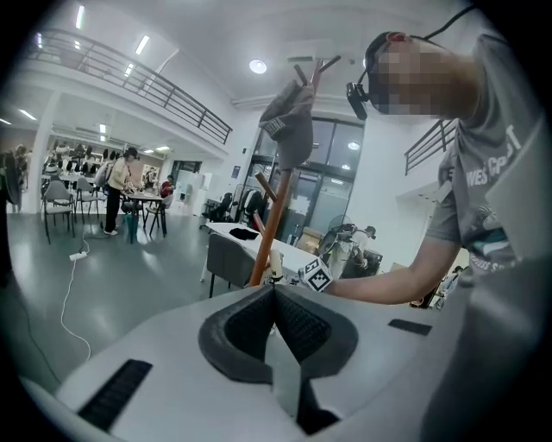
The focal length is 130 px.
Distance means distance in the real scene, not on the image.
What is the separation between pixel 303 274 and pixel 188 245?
246.1cm

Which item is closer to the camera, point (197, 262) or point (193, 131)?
point (197, 262)

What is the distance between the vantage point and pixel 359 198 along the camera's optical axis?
2.952 m

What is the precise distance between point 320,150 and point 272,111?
394.5 centimetres

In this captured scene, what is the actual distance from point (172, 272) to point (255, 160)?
3.911 metres

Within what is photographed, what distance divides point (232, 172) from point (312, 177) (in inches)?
102.97

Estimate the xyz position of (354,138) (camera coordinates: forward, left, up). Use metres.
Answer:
(3.066, -2.355, 2.443)

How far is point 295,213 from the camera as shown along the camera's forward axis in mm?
3742

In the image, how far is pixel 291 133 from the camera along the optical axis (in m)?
0.243

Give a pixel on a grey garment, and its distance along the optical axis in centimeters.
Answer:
(289, 120), 22.6 centimeters

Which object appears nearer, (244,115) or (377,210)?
(377,210)

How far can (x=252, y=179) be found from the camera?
4165mm

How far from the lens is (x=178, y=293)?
1109 mm

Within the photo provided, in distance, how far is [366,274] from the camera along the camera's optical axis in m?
2.202

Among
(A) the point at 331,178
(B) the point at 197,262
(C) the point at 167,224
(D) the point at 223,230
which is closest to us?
(D) the point at 223,230

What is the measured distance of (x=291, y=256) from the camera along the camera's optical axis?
1.175 m

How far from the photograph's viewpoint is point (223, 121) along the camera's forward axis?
376.0 cm

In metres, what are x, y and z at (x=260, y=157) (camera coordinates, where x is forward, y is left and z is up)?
(4.022, 0.408, 2.128)
